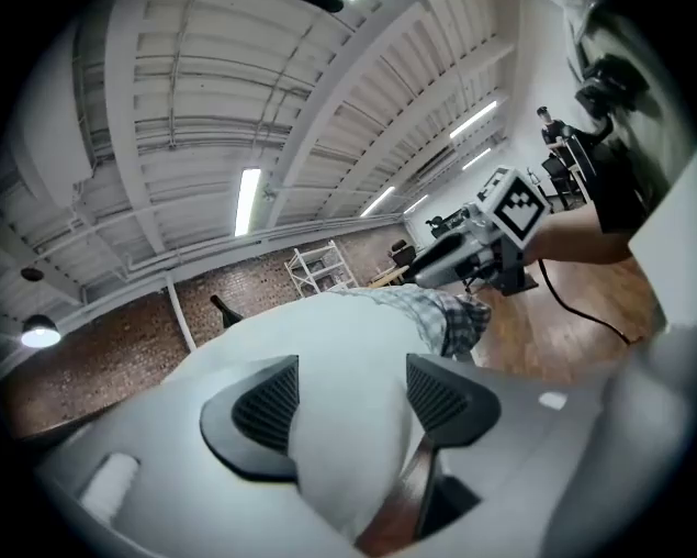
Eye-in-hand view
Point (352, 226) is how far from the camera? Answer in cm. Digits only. 483.3
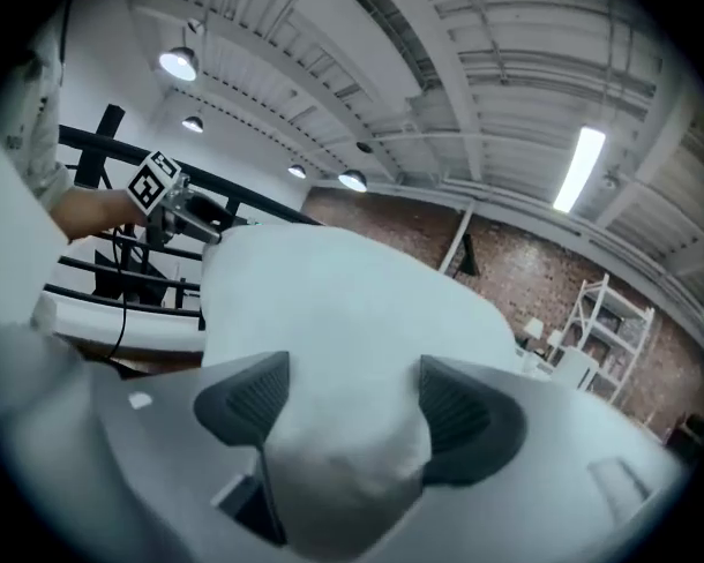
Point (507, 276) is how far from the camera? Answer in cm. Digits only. 214.0
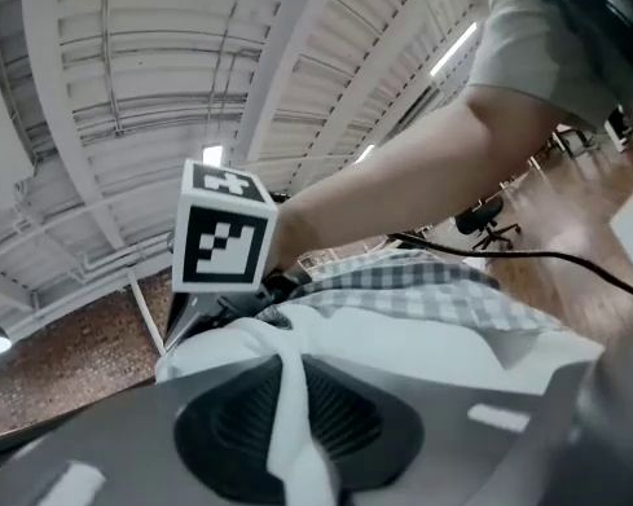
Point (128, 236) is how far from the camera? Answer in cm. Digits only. 217.1
